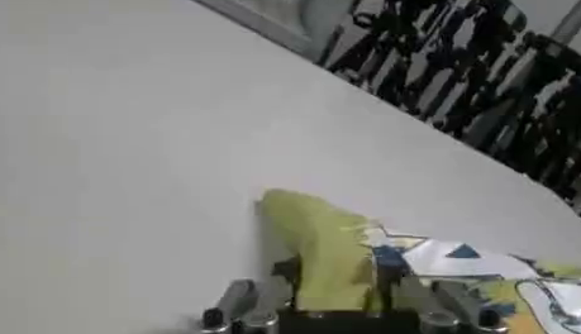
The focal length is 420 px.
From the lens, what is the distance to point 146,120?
0.899 feet

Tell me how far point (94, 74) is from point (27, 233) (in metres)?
0.153

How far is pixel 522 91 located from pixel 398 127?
1022mm

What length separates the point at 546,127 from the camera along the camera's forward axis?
145.2 cm

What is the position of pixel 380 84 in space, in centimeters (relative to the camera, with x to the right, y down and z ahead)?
(24.9, -22.9, 114.4)

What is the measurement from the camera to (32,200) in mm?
181

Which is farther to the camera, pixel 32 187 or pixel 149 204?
pixel 149 204

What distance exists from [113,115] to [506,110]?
1.455 metres

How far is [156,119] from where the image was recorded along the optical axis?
0.924 ft

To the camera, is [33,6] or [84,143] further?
[33,6]

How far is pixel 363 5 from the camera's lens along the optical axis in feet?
4.746

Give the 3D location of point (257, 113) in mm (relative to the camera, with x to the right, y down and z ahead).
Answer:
(-29, -48, 374)

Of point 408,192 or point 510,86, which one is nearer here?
point 408,192

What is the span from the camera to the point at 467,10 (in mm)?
1166

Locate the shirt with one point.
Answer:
(553,318)

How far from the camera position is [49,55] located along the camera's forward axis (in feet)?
0.917

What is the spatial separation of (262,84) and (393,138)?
0.189m

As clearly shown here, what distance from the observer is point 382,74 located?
1159mm
